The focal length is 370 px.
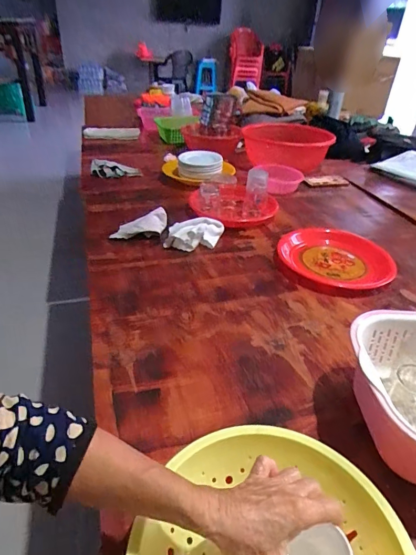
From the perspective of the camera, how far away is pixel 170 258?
0.866m

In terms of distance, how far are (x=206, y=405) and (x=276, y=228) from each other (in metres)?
0.595

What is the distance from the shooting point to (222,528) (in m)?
0.292

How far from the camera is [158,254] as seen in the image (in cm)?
88.2

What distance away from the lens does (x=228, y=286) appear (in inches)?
31.07

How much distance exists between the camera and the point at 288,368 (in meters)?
0.608

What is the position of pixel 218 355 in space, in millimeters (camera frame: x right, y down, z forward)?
(18, 128, 617)

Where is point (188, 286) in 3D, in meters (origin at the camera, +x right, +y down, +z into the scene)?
(-0.041, 0.019, 0.779)

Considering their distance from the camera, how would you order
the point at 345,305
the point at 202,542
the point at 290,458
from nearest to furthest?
the point at 202,542, the point at 290,458, the point at 345,305

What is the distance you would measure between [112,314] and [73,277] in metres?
0.883

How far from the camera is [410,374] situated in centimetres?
52.9

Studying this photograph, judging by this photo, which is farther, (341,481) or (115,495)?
(341,481)

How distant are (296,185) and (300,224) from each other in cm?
26.6

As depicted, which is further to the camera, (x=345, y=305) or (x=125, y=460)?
(x=345, y=305)

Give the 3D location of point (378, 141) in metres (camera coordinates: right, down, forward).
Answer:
(0.722, -0.575, 1.579)

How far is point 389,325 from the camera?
21.77 inches

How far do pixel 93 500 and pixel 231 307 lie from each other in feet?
1.495

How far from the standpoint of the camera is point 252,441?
43.0 centimetres

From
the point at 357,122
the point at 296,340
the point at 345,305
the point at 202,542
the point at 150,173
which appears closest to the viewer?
the point at 202,542

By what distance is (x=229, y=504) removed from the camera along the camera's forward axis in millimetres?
310

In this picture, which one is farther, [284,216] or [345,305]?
[284,216]

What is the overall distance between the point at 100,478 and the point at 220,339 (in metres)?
0.366

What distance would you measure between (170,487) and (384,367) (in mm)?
410
